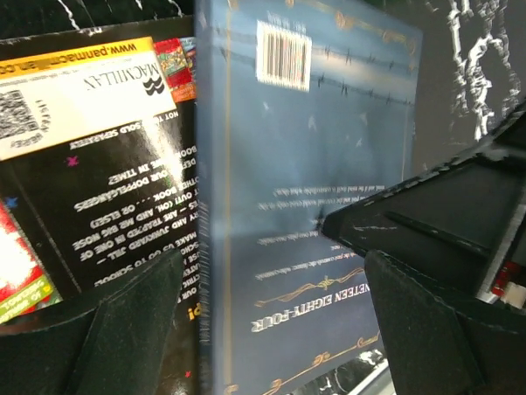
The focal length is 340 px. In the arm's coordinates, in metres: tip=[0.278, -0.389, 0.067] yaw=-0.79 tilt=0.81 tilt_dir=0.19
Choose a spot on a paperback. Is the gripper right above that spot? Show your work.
Paperback: pixel (98, 148)
Spot straight below the gripper: (259, 246)
Offset right in the picture ≈ -0.064 m
Offset up in the picture ≈ 0.046 m
Picture right, in the arm's axes = (cos(yaw), sin(yaw)) = (cos(-0.79), sin(-0.79)) = (0.704, -0.710)
Picture up, in the arm's axes = (-sin(yaw), cos(yaw)) = (0.710, 0.704)
Move = offset right × picture right + offset up × picture up = -0.064 × (0.704, -0.710) + 0.046 × (0.710, 0.704) = (-0.012, 0.078) m
Target = tip + move = (0.278, -0.389) + (-0.012, 0.078) = (0.266, -0.311) m
Distance to move = √((-0.012)² + 0.078²) = 0.079 m
Lined up (within 0.02 m)? 0.079 ≥ 0.02, so no
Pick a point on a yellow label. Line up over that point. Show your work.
Yellow label: pixel (31, 65)
Spot straight below the gripper: (259, 246)
Offset right in the picture ≈ -0.082 m
Offset up in the picture ≈ 0.074 m
Picture right, in the arm's axes = (cos(yaw), sin(yaw)) = (cos(-0.79), sin(-0.79)) = (0.704, -0.710)
Picture up, in the arm's axes = (-sin(yaw), cos(yaw)) = (0.710, 0.704)
Move = offset right × picture right + offset up × picture up = -0.082 × (0.704, -0.710) + 0.074 × (0.710, 0.704) = (-0.005, 0.110) m
Target = tip + move = (0.278, -0.389) + (-0.005, 0.110) = (0.273, -0.279) m
Distance to move = √((-0.005)² + 0.110²) = 0.110 m
Lined up before moving (within 0.02 m)? 0.110 ≥ 0.02, so no
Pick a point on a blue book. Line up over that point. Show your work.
Blue book: pixel (307, 82)
Spot straight below the gripper: (259, 246)
Offset right in the picture ≈ 0.030 m
Offset up in the picture ≈ 0.077 m
Picture right, in the arm's axes = (cos(yaw), sin(yaw)) = (cos(-0.79), sin(-0.79)) = (0.704, -0.710)
Picture up, in the arm's axes = (-sin(yaw), cos(yaw)) = (0.710, 0.704)
Move = offset right × picture right + offset up × picture up = 0.030 × (0.704, -0.710) + 0.077 × (0.710, 0.704) = (0.076, 0.033) m
Target = tip + move = (0.278, -0.389) + (0.076, 0.033) = (0.354, -0.356) m
Distance to move = √(0.076² + 0.033²) = 0.083 m
Lined up before moving (within 0.02 m)? 0.083 ≥ 0.02, so no
